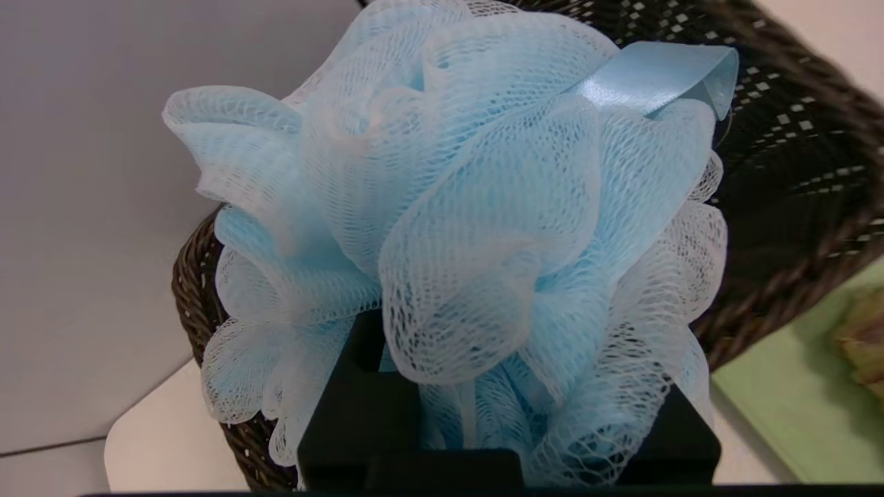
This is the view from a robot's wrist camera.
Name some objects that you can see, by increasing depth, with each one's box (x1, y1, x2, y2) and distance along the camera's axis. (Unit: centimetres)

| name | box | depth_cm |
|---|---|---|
| brown wicker basket | [173, 0, 884, 490] | 18.7 |
| green cutting board | [713, 260, 884, 483] | 22.6 |

